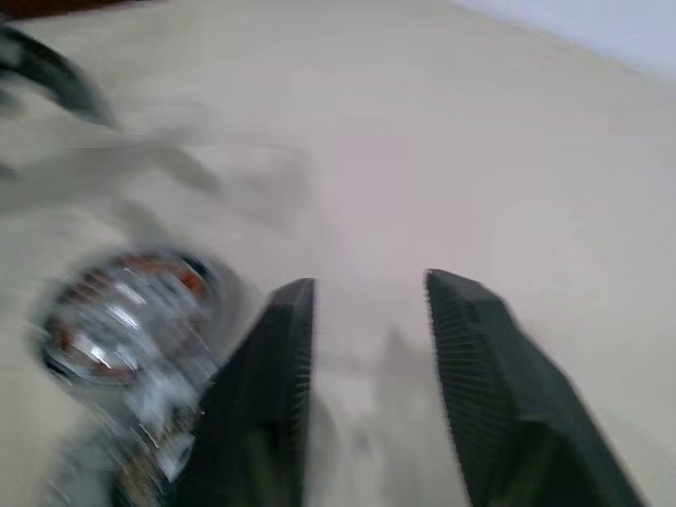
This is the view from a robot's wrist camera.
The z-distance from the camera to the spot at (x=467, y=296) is 7.9 centimetres.
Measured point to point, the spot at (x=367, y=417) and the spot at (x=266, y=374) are 12.9 centimetres apart.
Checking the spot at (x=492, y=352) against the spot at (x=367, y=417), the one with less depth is the spot at (x=492, y=352).
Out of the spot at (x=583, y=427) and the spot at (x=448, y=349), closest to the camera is the spot at (x=583, y=427).
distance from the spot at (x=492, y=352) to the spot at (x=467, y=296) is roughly 1.5 centimetres
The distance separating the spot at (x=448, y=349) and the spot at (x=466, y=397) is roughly 1.2 centimetres.
